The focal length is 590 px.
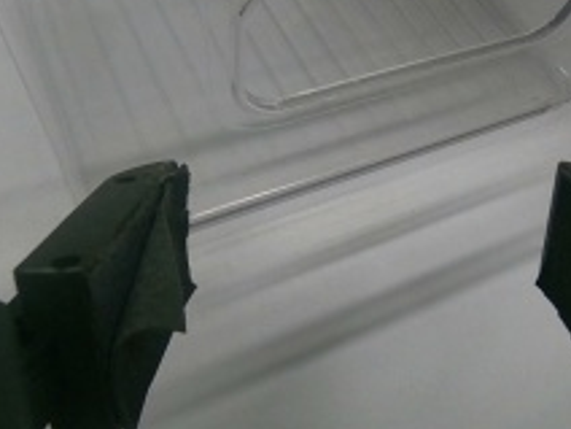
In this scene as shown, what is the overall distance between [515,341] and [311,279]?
54 millimetres

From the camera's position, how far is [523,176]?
17.0 centimetres

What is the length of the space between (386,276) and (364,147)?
0.135 feet

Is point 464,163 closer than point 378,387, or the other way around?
point 378,387

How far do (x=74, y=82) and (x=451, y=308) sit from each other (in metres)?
0.123

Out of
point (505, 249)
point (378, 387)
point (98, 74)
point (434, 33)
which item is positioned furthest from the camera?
point (434, 33)

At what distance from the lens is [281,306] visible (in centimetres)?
14.3

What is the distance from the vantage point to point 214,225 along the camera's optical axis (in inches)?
6.04

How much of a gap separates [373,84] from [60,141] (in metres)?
0.092

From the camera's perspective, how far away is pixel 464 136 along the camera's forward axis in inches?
6.90

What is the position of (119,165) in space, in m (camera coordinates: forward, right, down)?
(0.160, -0.043, -0.013)

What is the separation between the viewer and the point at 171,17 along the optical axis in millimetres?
192

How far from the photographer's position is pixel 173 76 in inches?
7.04

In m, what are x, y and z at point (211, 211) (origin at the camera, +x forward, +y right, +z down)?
(0.155, -0.019, -0.001)

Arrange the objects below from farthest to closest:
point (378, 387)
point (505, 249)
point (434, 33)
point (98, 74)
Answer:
point (434, 33) > point (98, 74) > point (505, 249) > point (378, 387)

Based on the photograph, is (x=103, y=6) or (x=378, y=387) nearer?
(x=378, y=387)

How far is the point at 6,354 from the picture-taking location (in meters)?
0.069

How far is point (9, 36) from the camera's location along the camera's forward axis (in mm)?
182

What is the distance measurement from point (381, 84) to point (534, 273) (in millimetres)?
74

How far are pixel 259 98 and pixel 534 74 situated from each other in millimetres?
94

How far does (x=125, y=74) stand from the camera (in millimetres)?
178

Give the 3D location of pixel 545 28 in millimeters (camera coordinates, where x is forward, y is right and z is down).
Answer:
(206, 94, -67)

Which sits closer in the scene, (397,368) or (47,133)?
(397,368)
